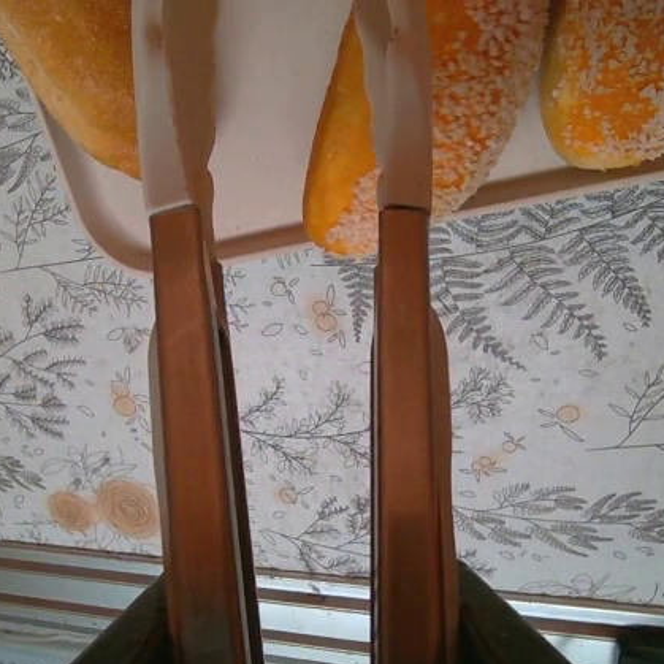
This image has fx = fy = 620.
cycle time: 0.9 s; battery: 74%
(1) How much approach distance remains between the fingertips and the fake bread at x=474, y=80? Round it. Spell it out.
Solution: ten centimetres
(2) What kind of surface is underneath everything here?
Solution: A pale surface with a botanical print
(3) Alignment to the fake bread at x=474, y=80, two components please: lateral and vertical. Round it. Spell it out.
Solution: right: four centimetres / up: seven centimetres
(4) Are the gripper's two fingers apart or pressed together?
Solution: The gripper is open, with its two fingers apart.
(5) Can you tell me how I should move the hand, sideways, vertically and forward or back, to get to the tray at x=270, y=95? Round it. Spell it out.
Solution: left: one centimetre / up: seven centimetres / forward: eighteen centimetres
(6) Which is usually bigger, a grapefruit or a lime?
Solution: A grapefruit is usually bigger than a lime.
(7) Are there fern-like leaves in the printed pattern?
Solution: Yes, the pattern includes fern-like leaves.
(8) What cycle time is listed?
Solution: The listed cycle time is 0.9 s.
